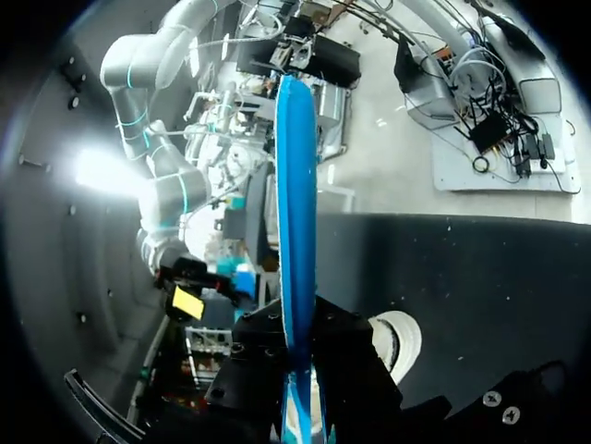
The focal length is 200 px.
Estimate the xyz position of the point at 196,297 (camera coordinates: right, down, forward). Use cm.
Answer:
(-11.0, 7.4, 17.5)

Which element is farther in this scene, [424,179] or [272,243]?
[272,243]

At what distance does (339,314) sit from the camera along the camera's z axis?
0.089 metres

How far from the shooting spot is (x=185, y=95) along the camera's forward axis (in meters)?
3.680

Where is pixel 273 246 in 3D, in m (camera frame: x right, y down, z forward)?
(-0.186, 0.134, 1.343)

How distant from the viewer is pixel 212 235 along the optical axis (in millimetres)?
4805

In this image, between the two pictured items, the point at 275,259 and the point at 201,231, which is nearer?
the point at 275,259

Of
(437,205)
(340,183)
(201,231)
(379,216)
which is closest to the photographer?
(379,216)

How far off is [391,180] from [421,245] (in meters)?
1.104

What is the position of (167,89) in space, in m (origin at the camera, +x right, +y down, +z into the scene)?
(-3.018, -3.122, 2.799)

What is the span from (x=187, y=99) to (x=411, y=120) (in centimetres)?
559.6

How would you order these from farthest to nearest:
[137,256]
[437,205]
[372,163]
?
[137,256]
[372,163]
[437,205]

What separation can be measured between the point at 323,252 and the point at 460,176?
0.747 metres

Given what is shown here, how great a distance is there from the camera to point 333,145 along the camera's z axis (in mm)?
1746

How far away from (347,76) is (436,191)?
149.9 centimetres

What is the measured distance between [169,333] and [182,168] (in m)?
5.342

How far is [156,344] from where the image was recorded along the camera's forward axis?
9.801ft

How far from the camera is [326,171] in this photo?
6.516 feet

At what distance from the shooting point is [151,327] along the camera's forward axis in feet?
10.398

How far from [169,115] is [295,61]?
3.876 meters

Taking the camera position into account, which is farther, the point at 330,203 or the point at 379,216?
the point at 330,203

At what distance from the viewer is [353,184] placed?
1551mm

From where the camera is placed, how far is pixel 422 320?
17.2 cm
